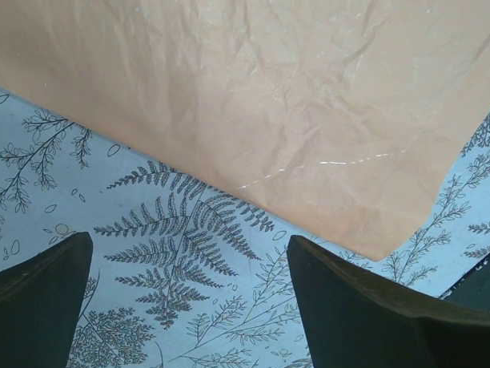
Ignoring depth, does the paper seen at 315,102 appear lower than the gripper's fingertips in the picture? no
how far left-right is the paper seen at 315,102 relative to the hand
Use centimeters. right: 6.3 cm
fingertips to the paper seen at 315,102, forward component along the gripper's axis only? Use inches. 2.7 in
